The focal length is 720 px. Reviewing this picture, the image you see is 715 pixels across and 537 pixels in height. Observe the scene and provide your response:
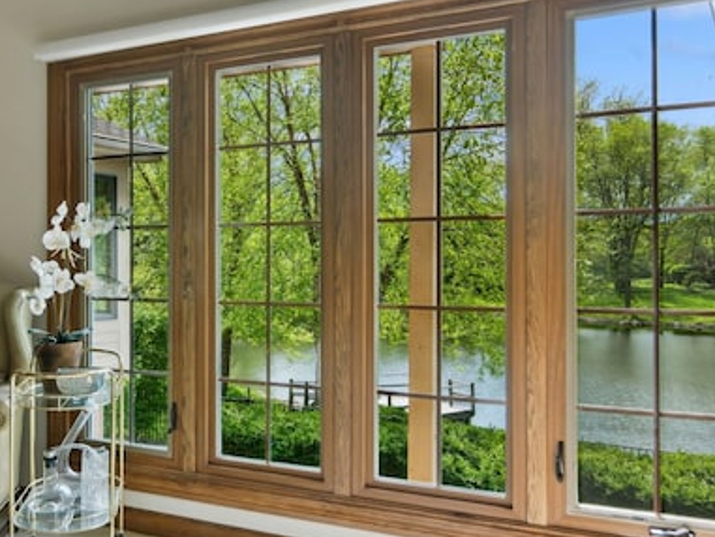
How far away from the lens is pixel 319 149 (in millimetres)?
3031

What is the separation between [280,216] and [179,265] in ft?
1.73

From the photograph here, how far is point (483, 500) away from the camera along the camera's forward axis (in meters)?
2.74

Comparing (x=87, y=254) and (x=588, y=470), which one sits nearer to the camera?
(x=588, y=470)

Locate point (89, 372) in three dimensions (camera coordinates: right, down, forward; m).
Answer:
(-1.04, 0.40, 2.72)

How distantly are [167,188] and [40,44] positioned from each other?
106 centimetres

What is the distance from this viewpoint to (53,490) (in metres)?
2.89

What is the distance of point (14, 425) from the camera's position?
2908 millimetres

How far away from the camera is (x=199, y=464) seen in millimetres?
3194

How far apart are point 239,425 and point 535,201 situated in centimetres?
159

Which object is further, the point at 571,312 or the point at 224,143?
the point at 224,143

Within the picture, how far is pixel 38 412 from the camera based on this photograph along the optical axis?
348cm

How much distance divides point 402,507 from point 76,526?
1258 millimetres

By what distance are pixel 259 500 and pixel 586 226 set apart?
1.71 m

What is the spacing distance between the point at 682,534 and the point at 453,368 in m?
0.92

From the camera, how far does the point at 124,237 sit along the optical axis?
3.43m

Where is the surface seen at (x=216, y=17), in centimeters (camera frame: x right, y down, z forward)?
(-60, -106, 303)

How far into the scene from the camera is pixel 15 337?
3.18 metres

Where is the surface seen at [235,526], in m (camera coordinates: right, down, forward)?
(-0.53, 1.12, 3.10)

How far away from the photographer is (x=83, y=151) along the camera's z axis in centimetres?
345
